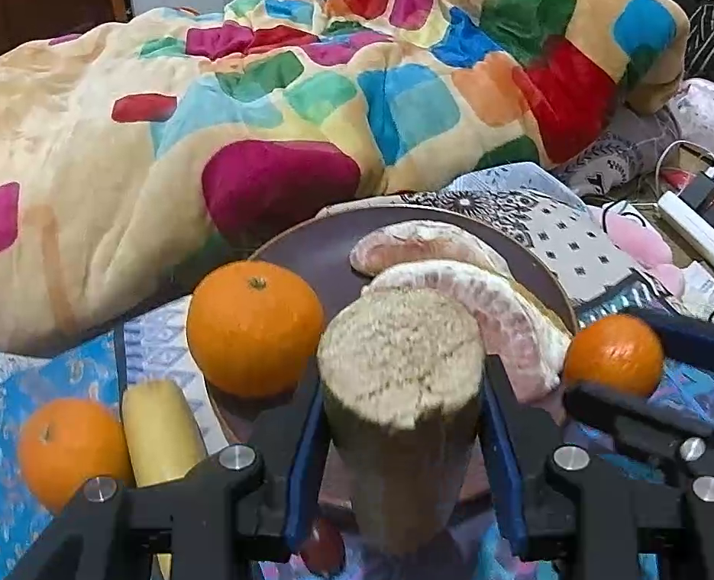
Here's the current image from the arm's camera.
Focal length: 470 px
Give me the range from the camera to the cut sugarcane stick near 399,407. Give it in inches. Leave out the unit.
3.4
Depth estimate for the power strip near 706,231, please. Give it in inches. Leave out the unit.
20.5
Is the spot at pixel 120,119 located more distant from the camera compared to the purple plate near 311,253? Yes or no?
yes
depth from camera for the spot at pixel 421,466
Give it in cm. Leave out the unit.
9.7
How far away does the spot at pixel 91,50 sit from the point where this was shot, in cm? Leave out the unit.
66.9
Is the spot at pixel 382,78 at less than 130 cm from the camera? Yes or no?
yes
